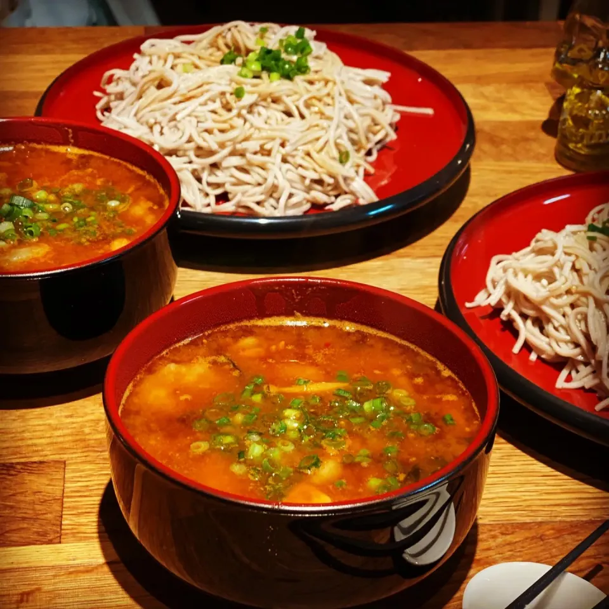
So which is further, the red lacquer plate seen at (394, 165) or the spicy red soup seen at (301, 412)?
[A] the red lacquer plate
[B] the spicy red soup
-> A
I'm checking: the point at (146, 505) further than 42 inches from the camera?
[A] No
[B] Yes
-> A
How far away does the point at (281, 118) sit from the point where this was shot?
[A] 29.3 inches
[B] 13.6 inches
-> A
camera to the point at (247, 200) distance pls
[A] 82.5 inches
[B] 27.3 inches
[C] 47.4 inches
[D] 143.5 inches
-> B
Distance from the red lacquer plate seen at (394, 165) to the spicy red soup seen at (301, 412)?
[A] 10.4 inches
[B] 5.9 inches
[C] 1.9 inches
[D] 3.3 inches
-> A
